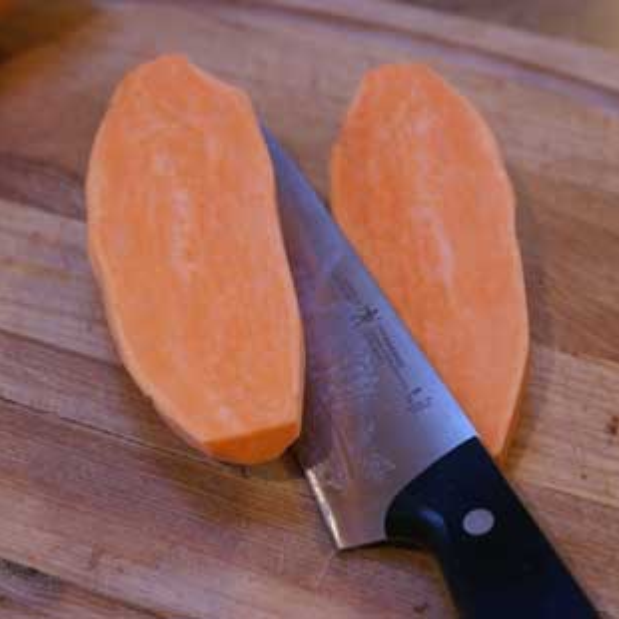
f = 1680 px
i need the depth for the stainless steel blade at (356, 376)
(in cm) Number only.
57.6
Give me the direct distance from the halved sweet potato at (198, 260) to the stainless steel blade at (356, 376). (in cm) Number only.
6.8
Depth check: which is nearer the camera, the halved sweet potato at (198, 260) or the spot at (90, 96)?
halved sweet potato at (198, 260)
